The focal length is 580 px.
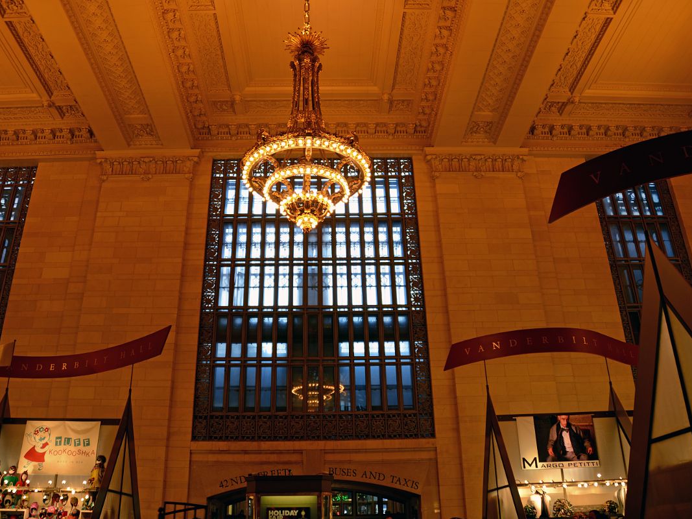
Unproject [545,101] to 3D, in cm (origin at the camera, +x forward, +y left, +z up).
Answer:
(1326, -453, 360)

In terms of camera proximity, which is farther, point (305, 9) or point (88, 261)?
point (88, 261)

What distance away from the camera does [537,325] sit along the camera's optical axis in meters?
11.8

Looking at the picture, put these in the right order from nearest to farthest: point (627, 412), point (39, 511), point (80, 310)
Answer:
point (39, 511)
point (627, 412)
point (80, 310)

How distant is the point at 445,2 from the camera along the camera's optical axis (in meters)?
10.5

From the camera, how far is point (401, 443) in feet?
35.7

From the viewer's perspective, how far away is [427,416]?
11223 mm

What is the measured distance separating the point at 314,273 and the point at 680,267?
801cm

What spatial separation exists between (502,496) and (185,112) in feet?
31.8

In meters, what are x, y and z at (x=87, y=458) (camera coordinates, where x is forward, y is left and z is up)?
(7.93, 3.56, -2.75)

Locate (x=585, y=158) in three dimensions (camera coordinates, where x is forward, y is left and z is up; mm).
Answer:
(14042, -5782, 2431)

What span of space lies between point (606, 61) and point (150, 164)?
1023cm

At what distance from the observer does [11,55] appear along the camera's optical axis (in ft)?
38.3

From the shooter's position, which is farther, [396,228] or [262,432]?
[396,228]

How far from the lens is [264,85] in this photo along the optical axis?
12715mm

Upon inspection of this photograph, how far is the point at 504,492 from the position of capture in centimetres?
748

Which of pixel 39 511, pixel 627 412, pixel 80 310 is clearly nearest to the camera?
pixel 39 511

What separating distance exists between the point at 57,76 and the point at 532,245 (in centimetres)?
1080

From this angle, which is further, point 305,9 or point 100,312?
point 100,312

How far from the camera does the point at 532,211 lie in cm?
1315

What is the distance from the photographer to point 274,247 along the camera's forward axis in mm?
12710

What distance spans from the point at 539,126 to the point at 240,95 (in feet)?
23.2

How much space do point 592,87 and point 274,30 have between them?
7.27 m
